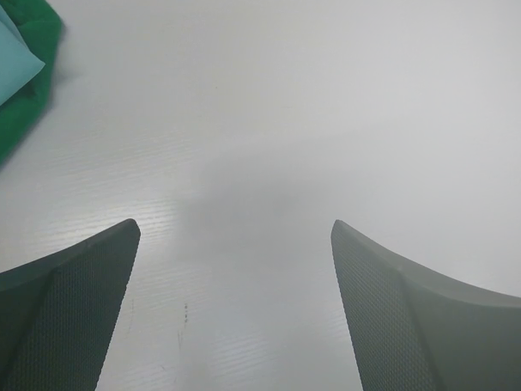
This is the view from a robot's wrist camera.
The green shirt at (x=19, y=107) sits 27.8cm from the gripper's fingertips.
